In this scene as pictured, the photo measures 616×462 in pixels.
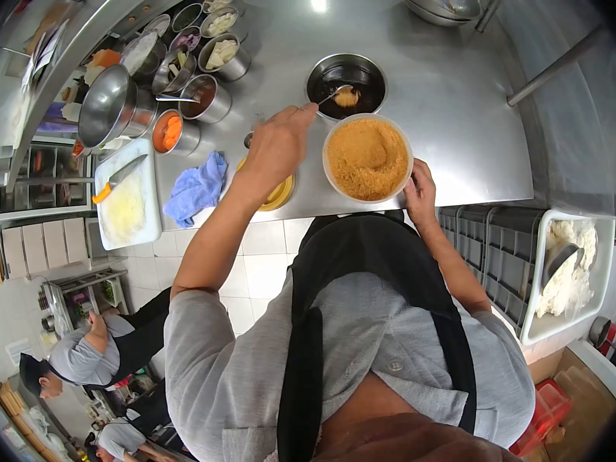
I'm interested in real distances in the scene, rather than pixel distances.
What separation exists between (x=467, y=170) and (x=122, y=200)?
993 mm

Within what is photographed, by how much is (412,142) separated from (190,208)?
545 mm

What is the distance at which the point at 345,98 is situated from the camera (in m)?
0.39

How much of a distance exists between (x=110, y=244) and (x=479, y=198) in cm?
118.8

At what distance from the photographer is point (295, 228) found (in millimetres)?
1394

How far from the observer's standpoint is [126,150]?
598 mm

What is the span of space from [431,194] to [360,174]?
15.3 cm

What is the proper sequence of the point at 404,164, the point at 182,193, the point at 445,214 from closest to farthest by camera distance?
1. the point at 404,164
2. the point at 182,193
3. the point at 445,214

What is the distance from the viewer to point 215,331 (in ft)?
0.85

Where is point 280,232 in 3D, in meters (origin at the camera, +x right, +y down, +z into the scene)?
(-0.165, 0.011, 1.416)

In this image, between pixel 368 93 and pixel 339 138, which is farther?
pixel 368 93

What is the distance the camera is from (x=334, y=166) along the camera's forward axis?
405mm

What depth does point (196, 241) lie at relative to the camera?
328 millimetres

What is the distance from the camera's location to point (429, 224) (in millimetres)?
420

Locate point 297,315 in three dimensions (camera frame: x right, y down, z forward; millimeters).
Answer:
(-10, 86, 231)

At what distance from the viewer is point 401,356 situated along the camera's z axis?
0.17 m

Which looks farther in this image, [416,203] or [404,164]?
[416,203]

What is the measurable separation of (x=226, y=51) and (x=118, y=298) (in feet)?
7.29

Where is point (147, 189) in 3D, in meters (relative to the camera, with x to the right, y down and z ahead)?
(-0.476, -0.121, 0.586)

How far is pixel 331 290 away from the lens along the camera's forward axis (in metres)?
0.26

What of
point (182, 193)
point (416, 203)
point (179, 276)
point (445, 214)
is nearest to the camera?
point (179, 276)

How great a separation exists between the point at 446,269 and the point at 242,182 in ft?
1.24
